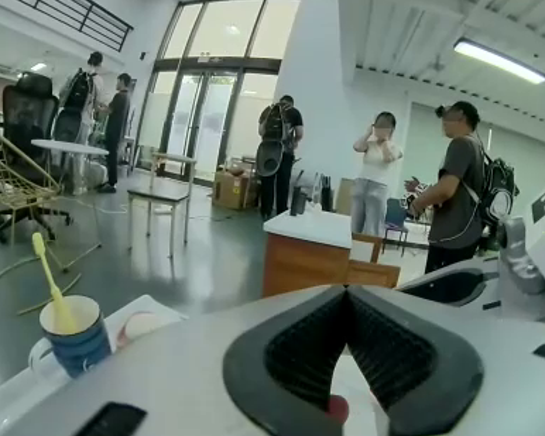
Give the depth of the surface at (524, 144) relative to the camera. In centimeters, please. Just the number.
202.2

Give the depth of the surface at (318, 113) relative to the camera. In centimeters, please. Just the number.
308.3

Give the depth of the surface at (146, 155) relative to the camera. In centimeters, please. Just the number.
457.6

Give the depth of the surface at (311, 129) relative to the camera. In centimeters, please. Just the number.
317.3

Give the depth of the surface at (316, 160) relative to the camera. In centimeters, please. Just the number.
324.8

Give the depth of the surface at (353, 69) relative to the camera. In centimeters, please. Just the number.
253.4

